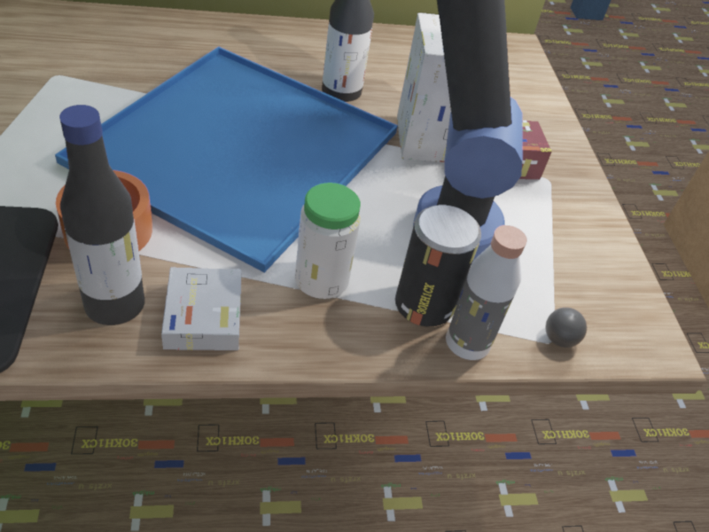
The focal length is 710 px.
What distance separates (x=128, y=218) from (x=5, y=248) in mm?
201

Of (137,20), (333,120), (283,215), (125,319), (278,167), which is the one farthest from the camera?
(137,20)

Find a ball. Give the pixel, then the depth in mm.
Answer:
(565, 327), 734 mm

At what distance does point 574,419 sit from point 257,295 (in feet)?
4.311

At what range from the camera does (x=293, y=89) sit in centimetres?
101.8

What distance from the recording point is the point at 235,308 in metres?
0.711

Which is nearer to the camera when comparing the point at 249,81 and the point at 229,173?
the point at 229,173

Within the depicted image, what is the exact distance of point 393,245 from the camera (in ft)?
2.742

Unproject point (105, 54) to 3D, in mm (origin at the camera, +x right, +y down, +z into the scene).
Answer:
(-357, -304, 1024)

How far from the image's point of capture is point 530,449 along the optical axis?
5.755 feet

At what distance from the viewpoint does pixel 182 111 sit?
95.2cm

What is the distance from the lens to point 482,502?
164.5 centimetres

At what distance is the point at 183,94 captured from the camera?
0.977 metres

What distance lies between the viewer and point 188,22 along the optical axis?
1111mm

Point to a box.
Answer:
(202, 309)

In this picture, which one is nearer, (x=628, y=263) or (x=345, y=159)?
(x=628, y=263)

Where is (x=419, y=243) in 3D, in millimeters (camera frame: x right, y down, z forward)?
(62, -22, 683)

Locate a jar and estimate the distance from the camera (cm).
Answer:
(327, 239), 69.4 cm

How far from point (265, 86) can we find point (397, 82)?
201mm

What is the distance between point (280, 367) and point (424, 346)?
0.497ft
